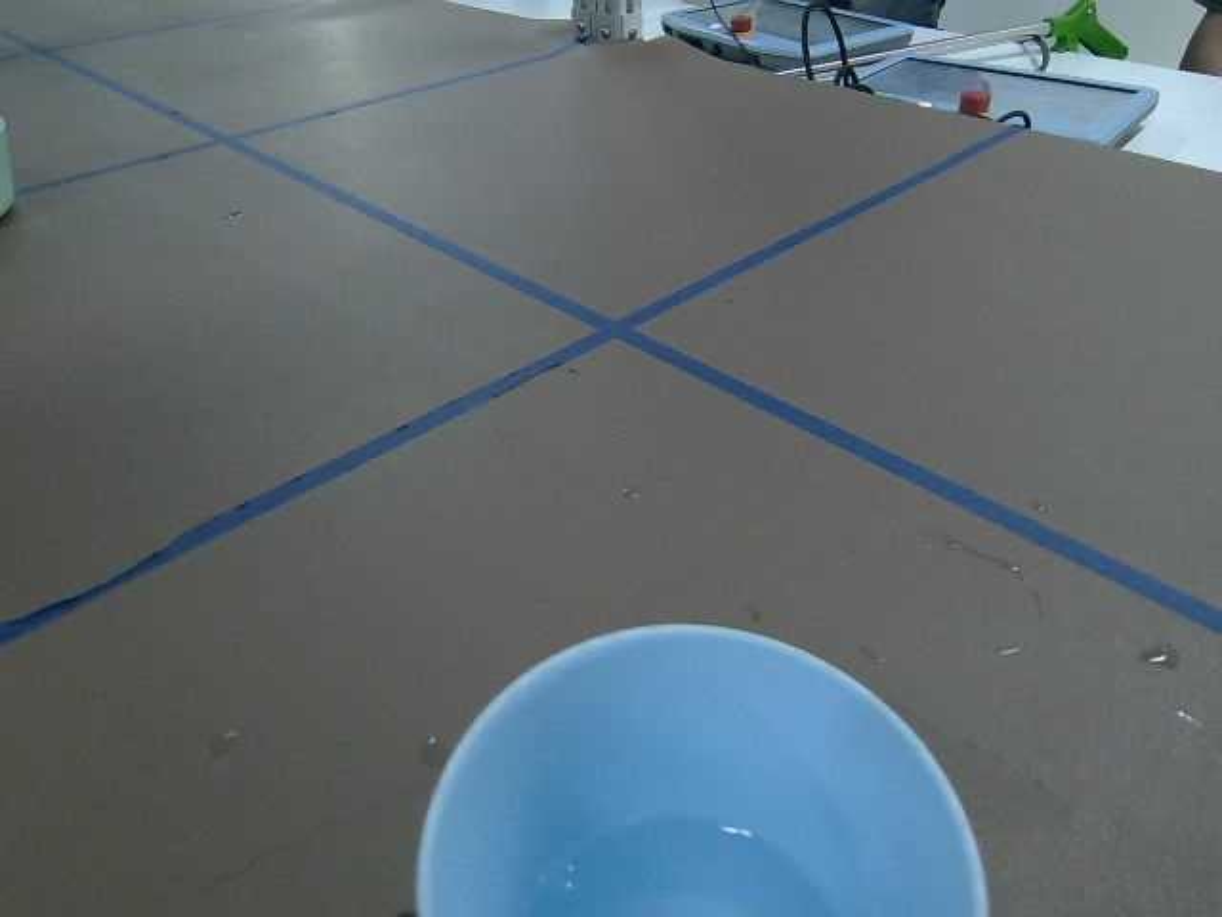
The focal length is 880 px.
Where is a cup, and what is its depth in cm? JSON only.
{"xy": [673, 768], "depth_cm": 16.4}
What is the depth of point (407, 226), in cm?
50.1
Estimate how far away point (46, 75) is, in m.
0.79
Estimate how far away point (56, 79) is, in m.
0.77
